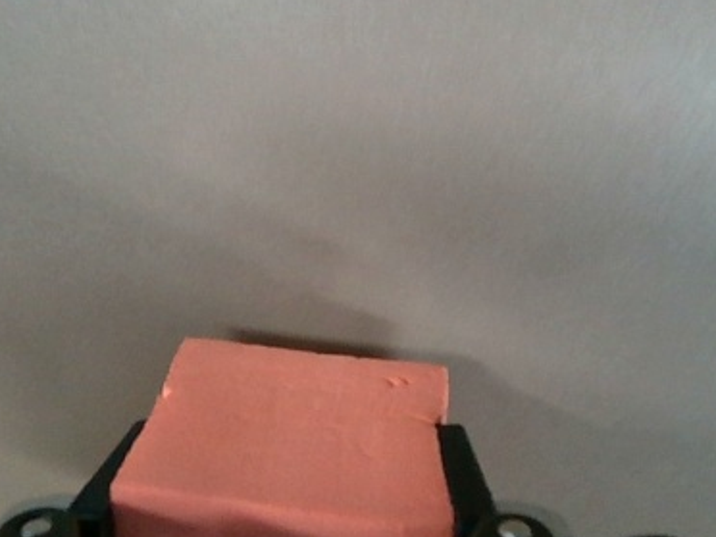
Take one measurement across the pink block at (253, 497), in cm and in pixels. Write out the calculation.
Physical size ≈ 5.7 cm
Opposite edges: (112, 497), (447, 497)
Apparent size = 447 − 112 = 335 px
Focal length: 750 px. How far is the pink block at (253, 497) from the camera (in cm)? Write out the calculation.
Depth = focal length × physical size ÷ apparent size = 750 × 5.7 ÷ 335 = 12.8 cm
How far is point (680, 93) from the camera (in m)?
0.174
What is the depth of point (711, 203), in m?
0.180
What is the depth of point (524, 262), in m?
0.186
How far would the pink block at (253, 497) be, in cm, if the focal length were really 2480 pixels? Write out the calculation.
Depth = focal length × physical size ÷ apparent size = 2480 × 5.7 ÷ 335 = 42.2 cm
